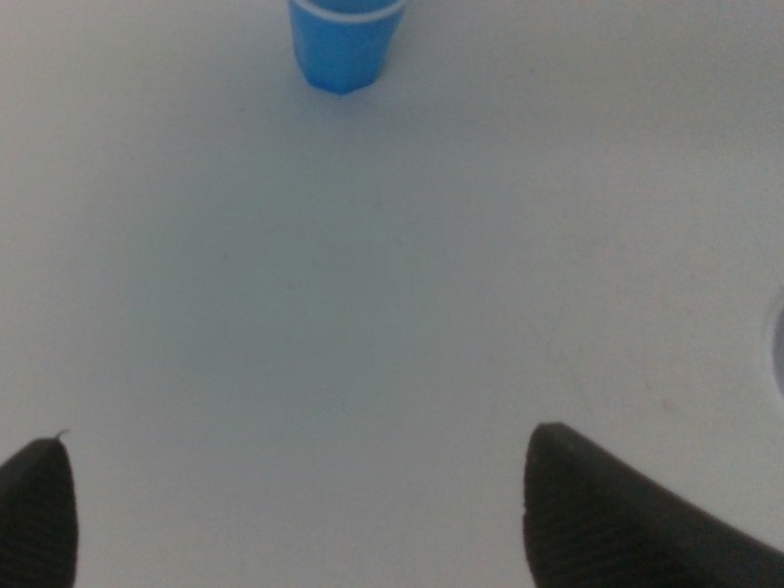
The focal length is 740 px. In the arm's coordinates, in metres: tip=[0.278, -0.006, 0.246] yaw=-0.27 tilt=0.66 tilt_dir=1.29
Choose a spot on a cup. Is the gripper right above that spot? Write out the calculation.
Cup: at (345, 40)
Where the gripper would land: (297, 497)
Error right in the picture ≈ 0.033 m
Error up in the picture ≈ 0.205 m
Picture right, in the arm's axes = (cos(yaw), sin(yaw)) = (cos(-0.27), sin(-0.27)) = (0.964, -0.267)
Picture up, in the arm's axes = (-sin(yaw), cos(yaw)) = (0.267, 0.964)
Move = error right · picture right + error up · picture up = 0.033 · (0.964, -0.267) + 0.205 · (0.267, 0.964) = (0.087, 0.189) m
Target = tip + move = (0.278, -0.006) + (0.087, 0.189) = (0.365, 0.183) m
Distance to move = √(0.087² + 0.189²) = 0.208 m
Lined up (within 0.02 m)? 0.208 ≥ 0.02, so no
